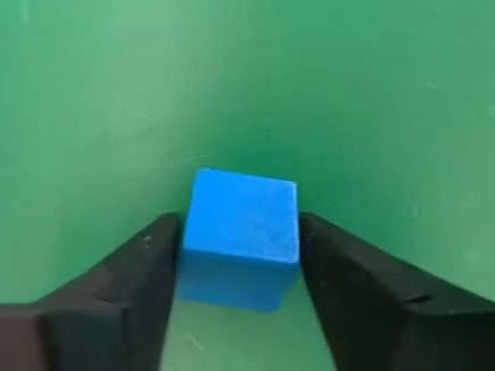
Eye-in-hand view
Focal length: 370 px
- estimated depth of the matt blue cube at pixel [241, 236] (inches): 3.9
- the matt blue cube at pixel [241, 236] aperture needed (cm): 3.1
